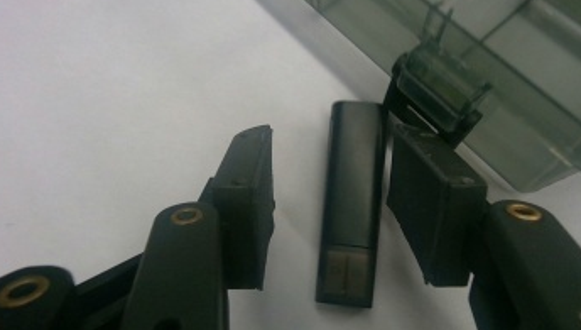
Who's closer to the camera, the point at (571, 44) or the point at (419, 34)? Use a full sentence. Between the point at (571, 44) and the point at (419, 34), the one more in the foreground is the point at (419, 34).
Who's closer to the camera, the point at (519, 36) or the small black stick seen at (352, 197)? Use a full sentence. Between the point at (519, 36) and the small black stick seen at (352, 197), the one more in the foreground is the small black stick seen at (352, 197).
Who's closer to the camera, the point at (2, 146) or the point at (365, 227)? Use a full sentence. Between the point at (2, 146) and the point at (365, 227), the one more in the foreground is the point at (365, 227).
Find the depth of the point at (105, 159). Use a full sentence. The range from the camera to the point at (105, 159) is 12.9 centimetres.
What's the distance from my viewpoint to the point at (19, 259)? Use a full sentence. The distance between the lens and the point at (19, 259) is 12.1 centimetres.
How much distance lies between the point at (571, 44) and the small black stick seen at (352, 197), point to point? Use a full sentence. Measured in 3D, the distance from the point at (571, 44) to the small black stick seen at (352, 197) is 9.7 centimetres.
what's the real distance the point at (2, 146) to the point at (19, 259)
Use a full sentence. The segment joining the point at (2, 146) and the point at (19, 259) has a length of 4.3 centimetres.
